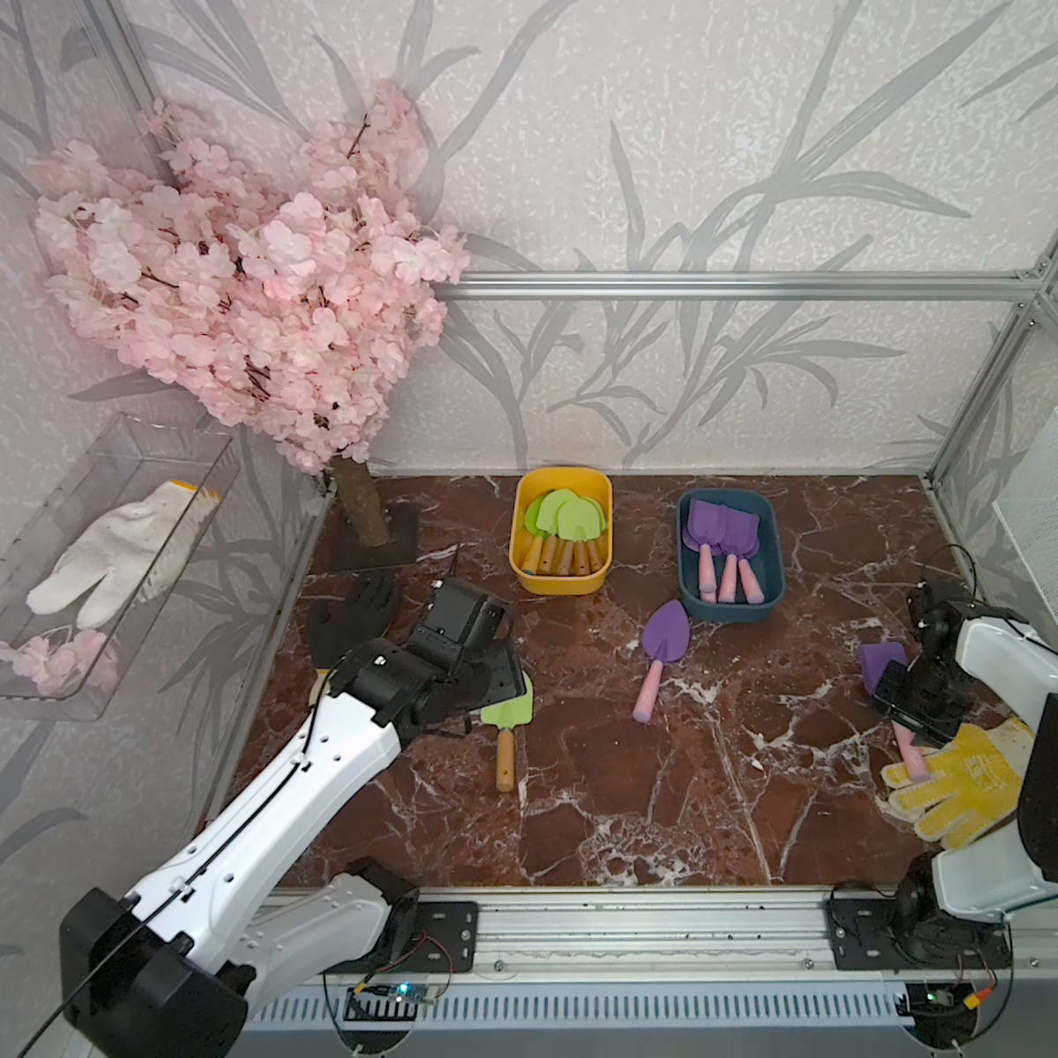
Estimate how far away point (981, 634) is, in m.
0.632
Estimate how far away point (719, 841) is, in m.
0.822
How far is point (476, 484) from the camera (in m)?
1.225
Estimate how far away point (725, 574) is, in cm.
105.7
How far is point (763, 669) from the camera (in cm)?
97.9
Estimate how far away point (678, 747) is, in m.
0.901
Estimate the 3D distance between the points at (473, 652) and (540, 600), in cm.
45.6
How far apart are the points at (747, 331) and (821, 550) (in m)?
0.391
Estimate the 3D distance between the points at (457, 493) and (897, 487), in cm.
82.7
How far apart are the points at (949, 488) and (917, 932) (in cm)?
83.1
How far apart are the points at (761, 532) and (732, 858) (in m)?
0.520
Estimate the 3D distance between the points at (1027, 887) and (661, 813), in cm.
42.5
